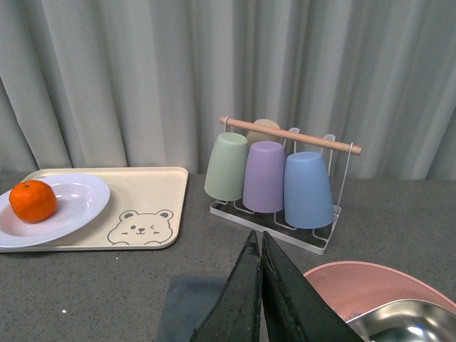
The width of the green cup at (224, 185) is 6.6 cm.
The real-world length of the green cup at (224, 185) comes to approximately 12.2 cm.
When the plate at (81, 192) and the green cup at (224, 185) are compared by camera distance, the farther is the plate.
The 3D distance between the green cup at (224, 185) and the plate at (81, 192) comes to 33.9 cm.
